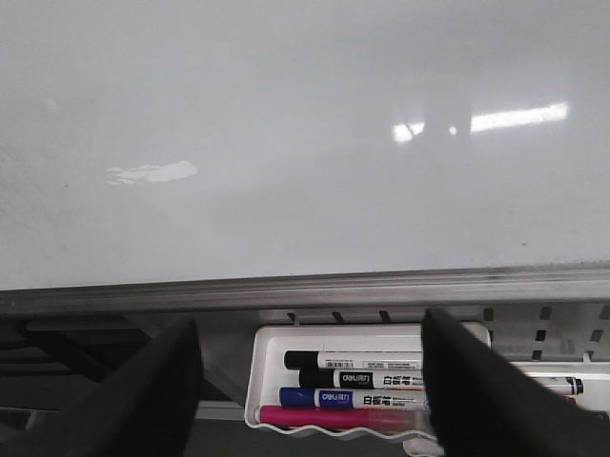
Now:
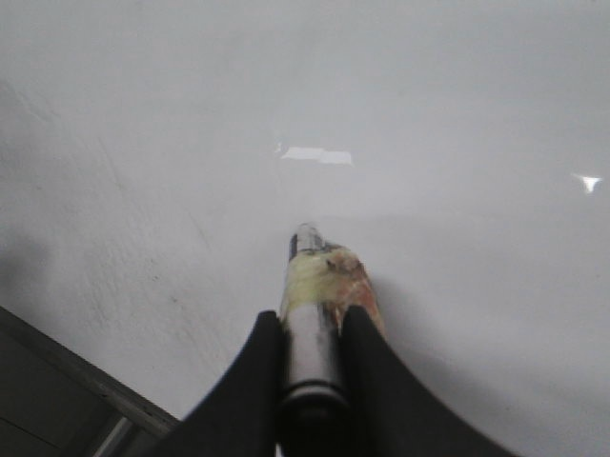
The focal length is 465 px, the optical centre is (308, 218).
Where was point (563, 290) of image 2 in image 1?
[210, 29]
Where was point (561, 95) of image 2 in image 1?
out of view
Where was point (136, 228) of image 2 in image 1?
out of view
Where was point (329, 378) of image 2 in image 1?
moved
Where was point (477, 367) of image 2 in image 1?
[188, 108]
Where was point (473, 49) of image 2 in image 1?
out of view
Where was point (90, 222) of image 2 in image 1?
out of view
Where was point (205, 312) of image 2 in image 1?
[1, 178]
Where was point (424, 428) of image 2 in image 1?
on the gripper
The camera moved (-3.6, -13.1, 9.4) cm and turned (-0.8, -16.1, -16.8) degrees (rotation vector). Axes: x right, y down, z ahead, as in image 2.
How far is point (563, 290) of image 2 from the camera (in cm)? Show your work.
Same point in image 1: (210, 29)
Lens distortion: small
With the camera's turn undone = (210, 29) rotated by (0.8, 16.1, 16.8) degrees = (400, 21)
Parallax in y = 21 - 290 = -269 px
Pixels from centre = 21 - 218 = -197 px
Depth = (focal length * move down - pixels from centre * move ahead) / parallax = (465 * (-13.1) - (-197) * 9.4) / (-269) = (-6091.5 - (-1851.8)) / (-269) = -4239.7 / (-269) = 15.8 cm
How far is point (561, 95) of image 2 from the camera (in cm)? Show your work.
Same point in image 1: out of view, so can't triangulate
Depth by eye ≈ 15.3 cm
